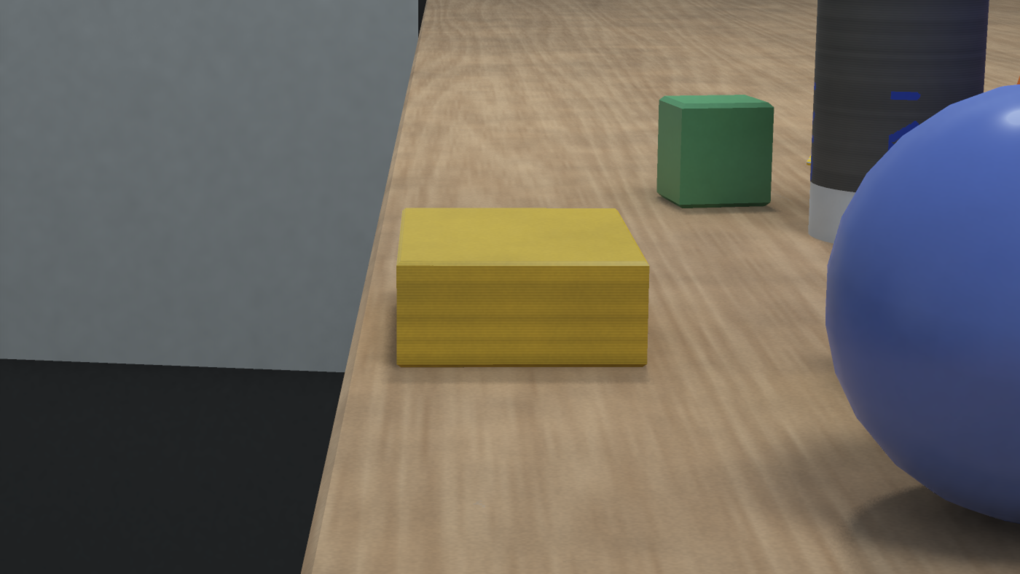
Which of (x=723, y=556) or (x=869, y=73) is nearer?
(x=723, y=556)

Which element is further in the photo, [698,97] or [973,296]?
[698,97]

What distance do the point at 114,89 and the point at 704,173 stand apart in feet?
9.985

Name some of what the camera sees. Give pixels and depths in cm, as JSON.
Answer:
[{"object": "box", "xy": [520, 289], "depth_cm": 37.2}]

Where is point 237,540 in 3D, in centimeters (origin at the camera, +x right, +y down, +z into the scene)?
(-38.3, 35.5, 262.0)

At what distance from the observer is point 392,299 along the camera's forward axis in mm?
438

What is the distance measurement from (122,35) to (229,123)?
0.256 m

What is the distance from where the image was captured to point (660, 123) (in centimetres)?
58.5

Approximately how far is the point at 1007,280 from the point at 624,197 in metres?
0.339

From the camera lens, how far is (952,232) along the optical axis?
258 mm

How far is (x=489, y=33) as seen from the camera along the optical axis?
1283 mm

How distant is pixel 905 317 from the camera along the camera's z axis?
26.1 cm

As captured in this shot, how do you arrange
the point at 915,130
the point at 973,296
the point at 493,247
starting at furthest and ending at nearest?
the point at 493,247 → the point at 915,130 → the point at 973,296

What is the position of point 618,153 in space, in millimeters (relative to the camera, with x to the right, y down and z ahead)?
(40, -49, 690)

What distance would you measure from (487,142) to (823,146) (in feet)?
0.740

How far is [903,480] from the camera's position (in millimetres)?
306

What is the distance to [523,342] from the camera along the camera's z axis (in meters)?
0.375

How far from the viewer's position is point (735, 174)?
569mm
